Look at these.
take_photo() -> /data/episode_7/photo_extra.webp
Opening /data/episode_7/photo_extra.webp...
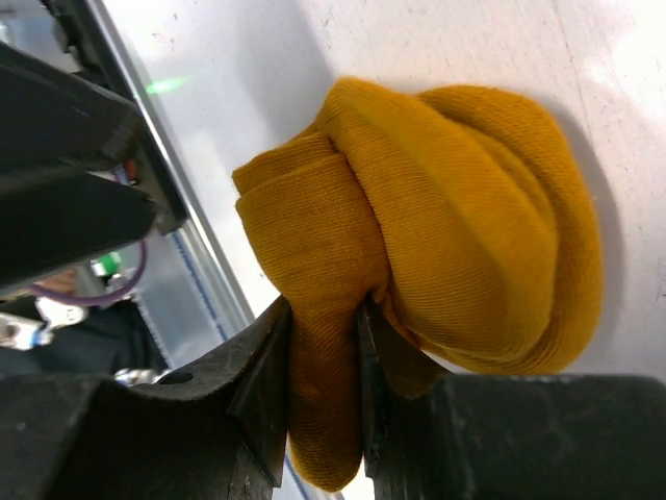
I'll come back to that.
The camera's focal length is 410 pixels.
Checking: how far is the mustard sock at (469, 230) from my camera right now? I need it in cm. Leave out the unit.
9.7

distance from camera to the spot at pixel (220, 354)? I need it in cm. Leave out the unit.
8.7

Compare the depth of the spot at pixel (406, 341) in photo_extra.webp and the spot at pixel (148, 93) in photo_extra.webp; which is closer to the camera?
spot at pixel (406, 341) in photo_extra.webp

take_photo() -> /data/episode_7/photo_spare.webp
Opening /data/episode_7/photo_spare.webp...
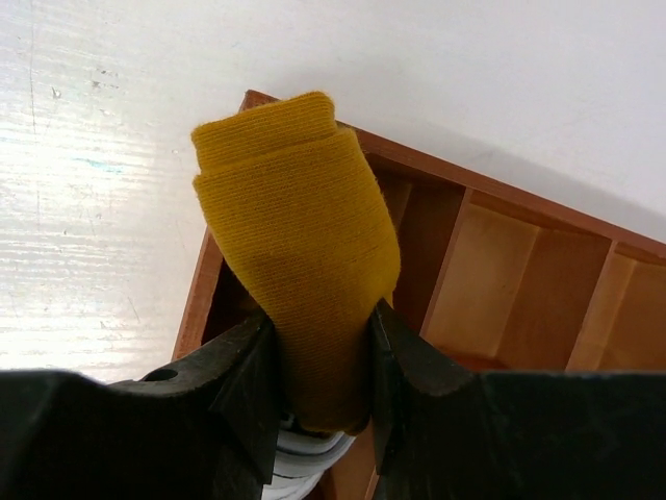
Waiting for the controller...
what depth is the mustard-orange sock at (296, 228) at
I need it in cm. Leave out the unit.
10.2

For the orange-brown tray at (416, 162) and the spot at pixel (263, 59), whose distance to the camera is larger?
spot at pixel (263, 59)

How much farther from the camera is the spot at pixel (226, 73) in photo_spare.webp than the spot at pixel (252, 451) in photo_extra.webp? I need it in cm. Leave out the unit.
9.2

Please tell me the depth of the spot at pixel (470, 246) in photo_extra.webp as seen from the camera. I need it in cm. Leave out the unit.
9.8

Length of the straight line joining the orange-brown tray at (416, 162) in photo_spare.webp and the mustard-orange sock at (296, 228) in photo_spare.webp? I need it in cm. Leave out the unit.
6.7

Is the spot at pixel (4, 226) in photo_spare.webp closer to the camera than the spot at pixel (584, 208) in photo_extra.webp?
No.

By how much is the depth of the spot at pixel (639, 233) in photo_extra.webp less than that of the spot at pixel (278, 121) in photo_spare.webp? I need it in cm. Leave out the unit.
2.1

